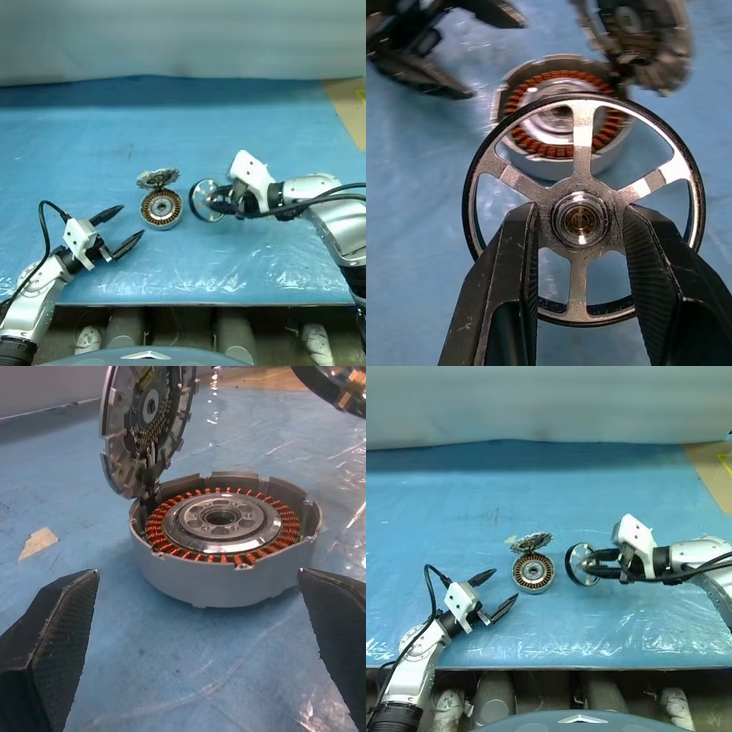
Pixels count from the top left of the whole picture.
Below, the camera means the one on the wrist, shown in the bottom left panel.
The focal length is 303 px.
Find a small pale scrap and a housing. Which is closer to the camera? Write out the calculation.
Small pale scrap: pixel (39, 540), depth ≈ 20.3 cm
Housing: pixel (226, 545), depth ≈ 13.8 cm
Compare the depths: 13.8 < 20.3
Answer: housing
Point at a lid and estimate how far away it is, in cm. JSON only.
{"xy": [145, 427], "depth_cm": 15.0}
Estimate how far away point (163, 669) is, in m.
0.12
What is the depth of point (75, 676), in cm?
8.0
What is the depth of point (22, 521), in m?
0.23
